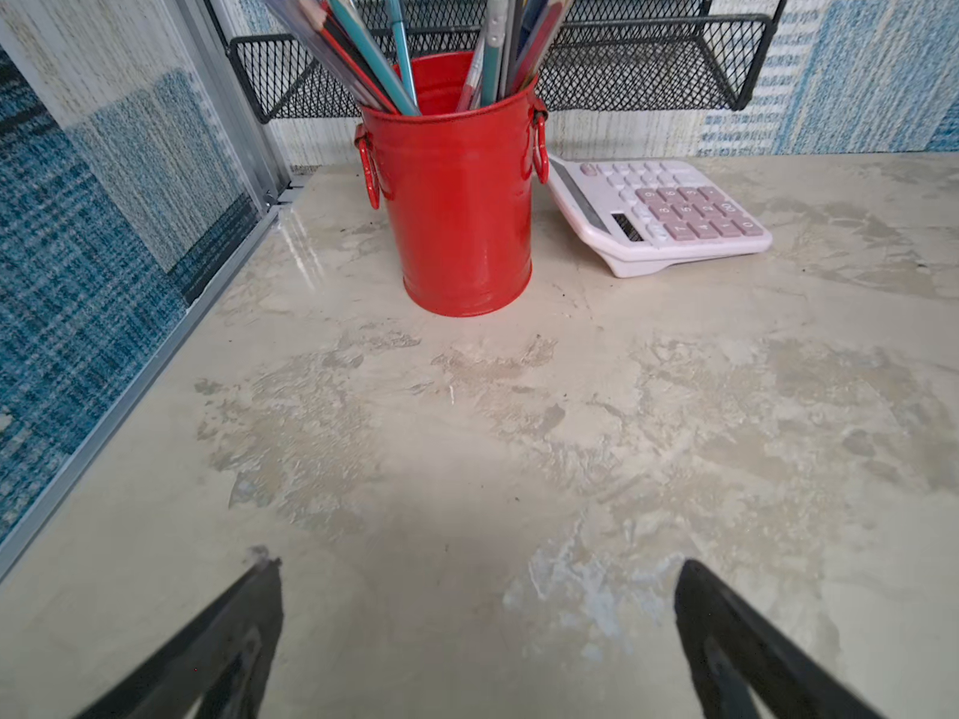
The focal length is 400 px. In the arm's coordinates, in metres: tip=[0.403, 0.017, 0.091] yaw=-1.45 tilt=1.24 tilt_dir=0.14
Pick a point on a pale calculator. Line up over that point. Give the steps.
Pale calculator: at (649, 213)
Going straight down, the gripper lands at: (494, 645)
Offset right in the image ≈ 0.112 m
Offset up in the image ≈ 0.221 m
Image right, in the arm's axes = (cos(yaw), sin(yaw)) = (cos(-1.45), sin(-1.45)) = (0.121, -0.993)
Image up, in the arm's axes = (-sin(yaw), cos(yaw)) = (0.993, 0.121)
Move = offset right · image right + offset up · image up = 0.112 · (0.121, -0.993) + 0.221 · (0.993, 0.121) = (0.233, -0.084) m
New position = tip + move = (0.403, 0.017) + (0.233, -0.084) = (0.636, -0.067) m
Length of the move = √(0.233² + (-0.084)²) = 0.248 m
Lined up before moving (within 0.02 m)? 0.248 ≥ 0.02, so no
